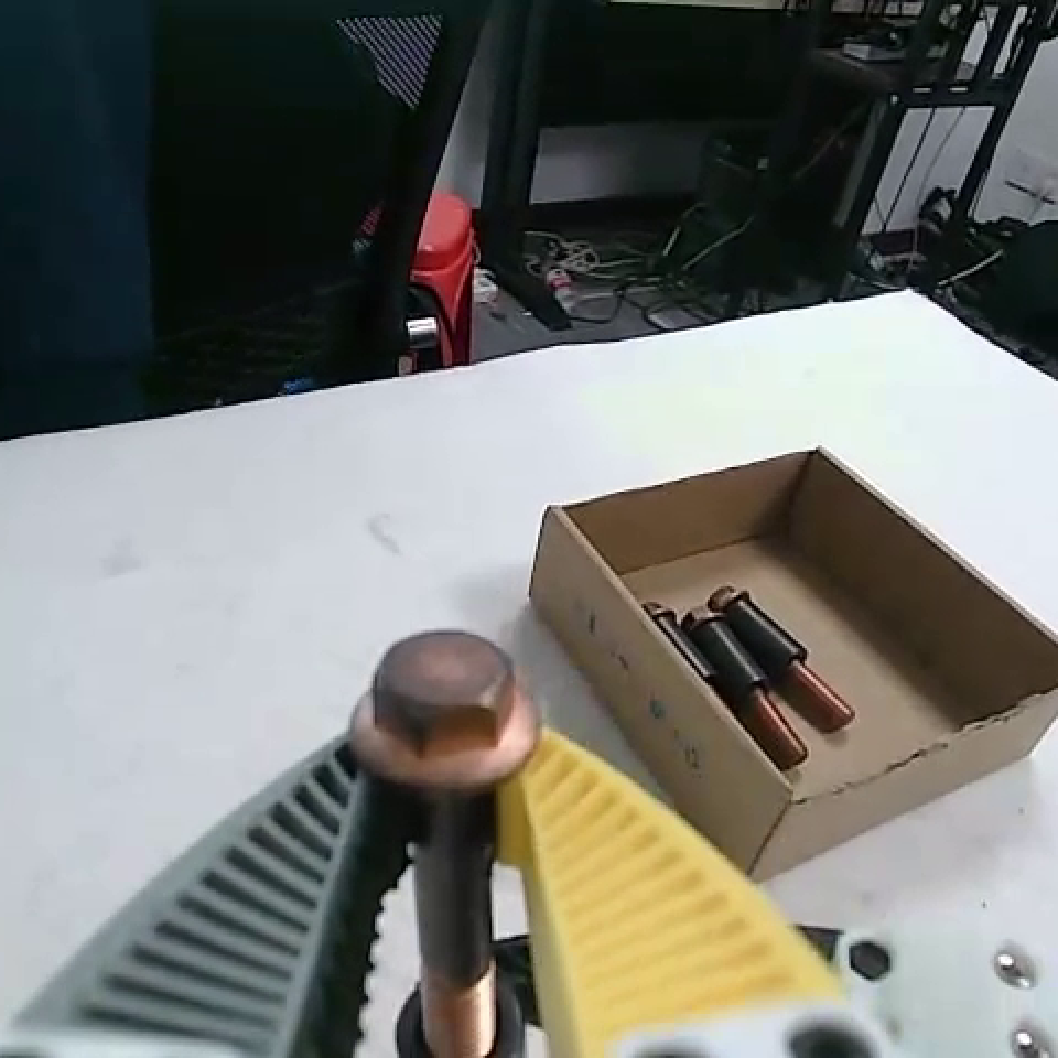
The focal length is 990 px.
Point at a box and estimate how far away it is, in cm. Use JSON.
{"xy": [653, 664], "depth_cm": 35.0}
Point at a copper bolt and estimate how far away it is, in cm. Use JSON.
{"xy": [448, 838], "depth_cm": 11.7}
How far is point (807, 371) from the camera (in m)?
0.637
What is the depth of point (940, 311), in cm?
73.3
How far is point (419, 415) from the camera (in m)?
0.544
